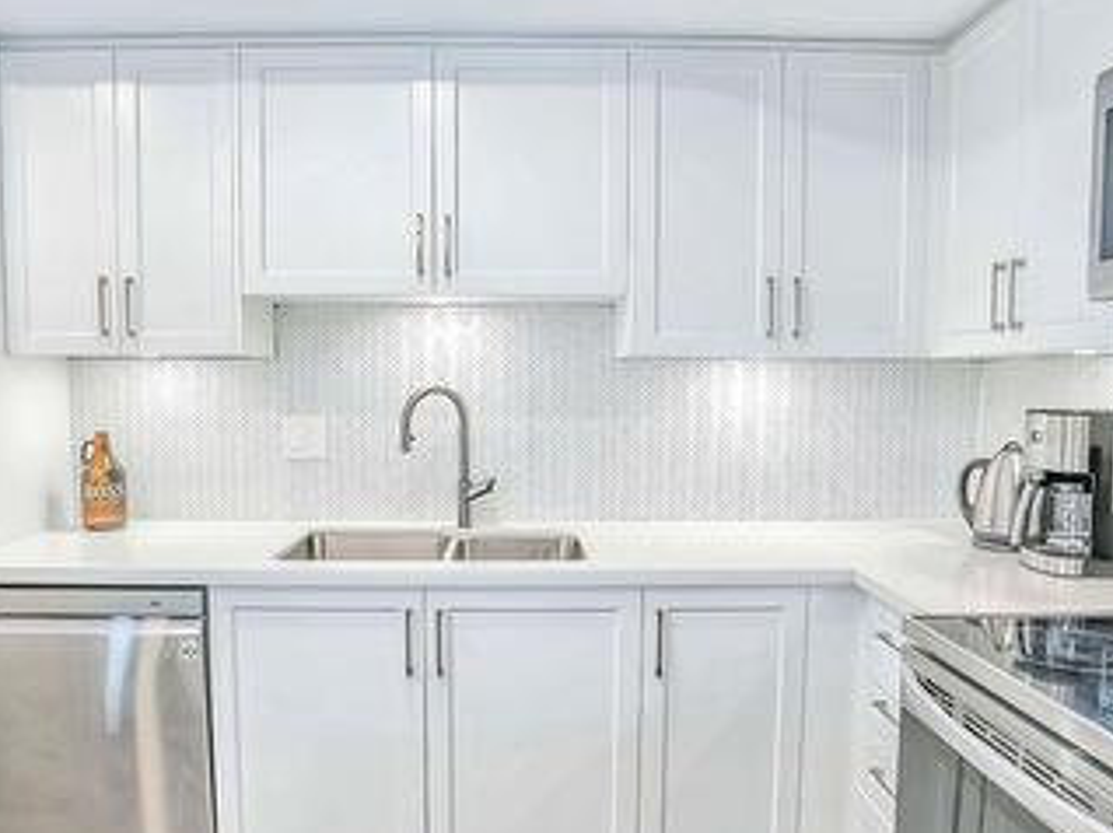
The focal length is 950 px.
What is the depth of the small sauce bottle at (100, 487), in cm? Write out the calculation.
Edges: (101, 430), (104, 532)
Actual span: about 28.3 cm
Span in pixels = sqrt((104 - 101)^2 + (532 - 430)^2) = 102 px
Depth = focal length * actual span / span in pixels = 950 * 28.3 / 102 = 263.6 cm
